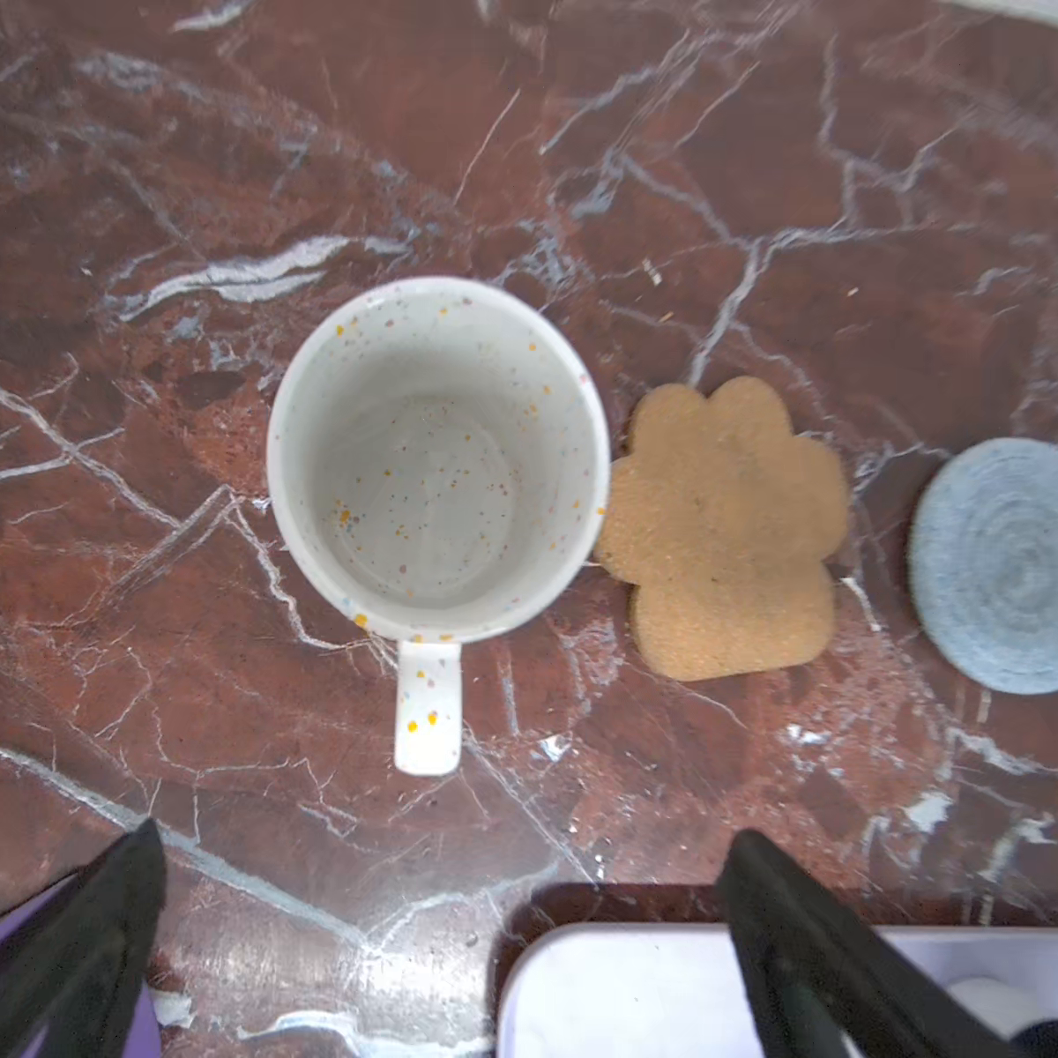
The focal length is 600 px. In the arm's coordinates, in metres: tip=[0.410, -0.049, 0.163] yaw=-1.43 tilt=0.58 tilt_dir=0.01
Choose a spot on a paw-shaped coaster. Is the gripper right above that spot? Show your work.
Paw-shaped coaster: pixel (723, 526)
Going straight down, the gripper lands at: (414, 759)
Offset right in the picture ≈ 0.139 m
Offset up in the picture ≈ 0.068 m
Picture right, in the arm's axes = (cos(yaw), sin(yaw)) = (cos(-1.43), sin(-1.43)) = (0.140, -0.990)
Picture up, in the arm's axes = (-sin(yaw), cos(yaw)) = (0.990, 0.140)
Move = offset right × picture right + offset up × picture up = 0.139 × (0.140, -0.990) + 0.068 × (0.990, 0.140) = (0.087, -0.128) m
Goal = tip + move = (0.410, -0.049) + (0.087, -0.128) = (0.497, -0.177) m
Distance to move = √(0.087² + (-0.128)²) = 0.155 m
Lined up (within 0.02 m)? 0.155 ≥ 0.02, so no
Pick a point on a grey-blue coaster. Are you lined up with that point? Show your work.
Grey-blue coaster: pixel (1017, 545)
Going straight down, the gripper lands at: (414, 759)
Offset right in the picture ≈ 0.281 m
Offset up in the picture ≈ 0.062 m
Picture right, in the arm's axes = (cos(yaw), sin(yaw)) = (cos(-1.43), sin(-1.43)) = (0.140, -0.990)
Picture up, in the arm's axes = (-sin(yaw), cos(yaw)) = (0.990, 0.140)
Move = offset right × picture right + offset up × picture up = 0.281 × (0.140, -0.990) + 0.062 × (0.990, 0.140) = (0.101, -0.270) m
Goal = tip + move = (0.410, -0.049) + (0.101, -0.270) = (0.511, -0.319) m
Distance to move = √(0.101² + (-0.270)²) = 0.288 m
Lined up (within 0.02 m)? 0.288 ≥ 0.02, so no
